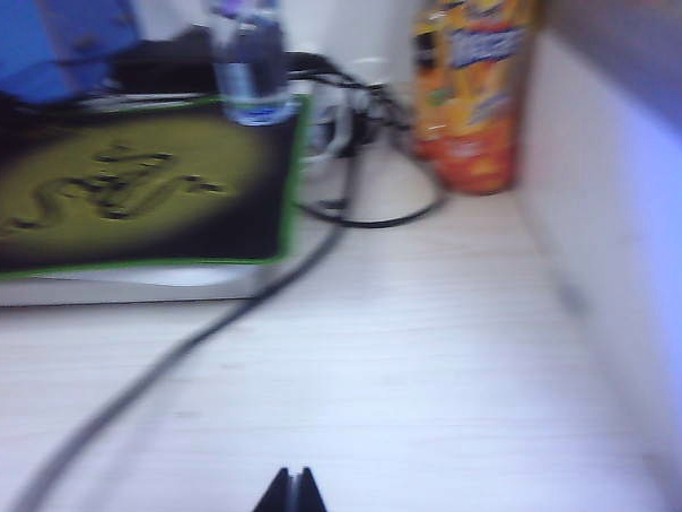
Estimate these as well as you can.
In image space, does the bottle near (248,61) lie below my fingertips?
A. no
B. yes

A

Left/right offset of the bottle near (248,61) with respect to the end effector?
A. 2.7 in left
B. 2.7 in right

A

